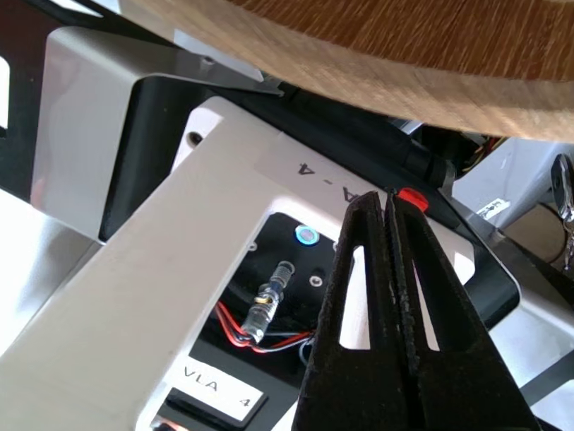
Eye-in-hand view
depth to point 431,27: 13 centimetres
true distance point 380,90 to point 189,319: 10 centimetres
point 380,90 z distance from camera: 13 centimetres
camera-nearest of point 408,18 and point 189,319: Point 408,18
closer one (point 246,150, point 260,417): Point 246,150
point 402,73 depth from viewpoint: 13 centimetres
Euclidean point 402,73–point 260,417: 33 centimetres
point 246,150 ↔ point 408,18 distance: 14 centimetres
